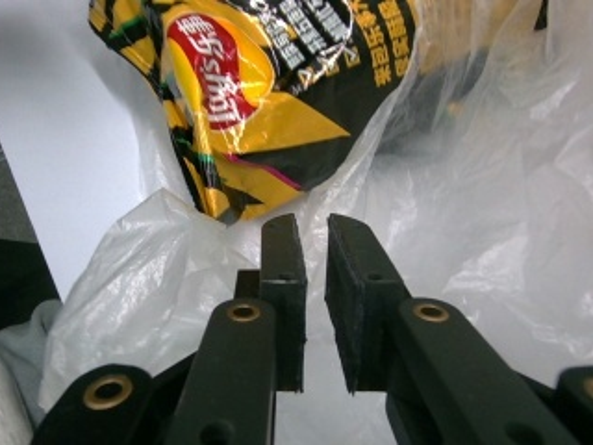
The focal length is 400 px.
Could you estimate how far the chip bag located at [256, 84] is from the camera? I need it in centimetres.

13.3 centimetres

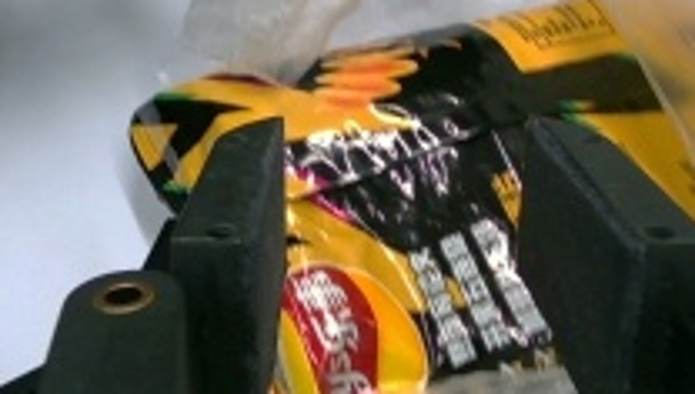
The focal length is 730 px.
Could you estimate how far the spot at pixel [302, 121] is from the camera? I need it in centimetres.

19.2 centimetres

